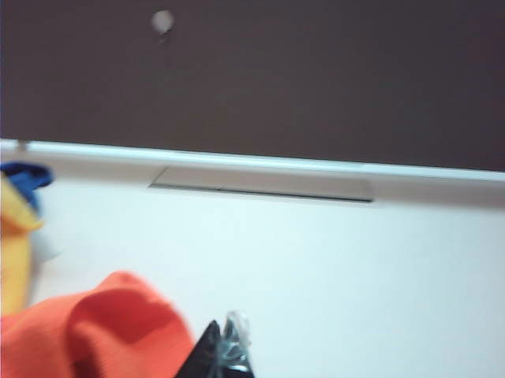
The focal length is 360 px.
Q1. Could you say whether the orange cloth seen at (95, 330) or the rag seen at (14, 252) is closer to the end effector tips?
A1. The orange cloth

